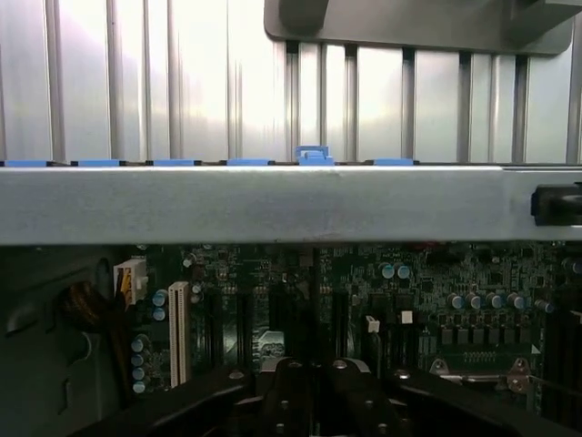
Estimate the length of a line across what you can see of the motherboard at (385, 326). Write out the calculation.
Real size ≈ 27.3 cm
Edge pixels: (130, 326), (544, 326)
Size in the image = 544 - 130 = 414 px
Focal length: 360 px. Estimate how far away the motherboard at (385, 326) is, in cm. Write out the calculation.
Depth = focal length * real size / size in the image = 360 * 27.3 / 414 = 23.7 cm
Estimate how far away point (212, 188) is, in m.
0.077
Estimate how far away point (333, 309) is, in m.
0.230
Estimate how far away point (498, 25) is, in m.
0.239
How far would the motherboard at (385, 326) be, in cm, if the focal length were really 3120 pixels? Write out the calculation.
Depth = focal length * real size / size in the image = 3120 * 27.3 / 414 = 205.7 cm
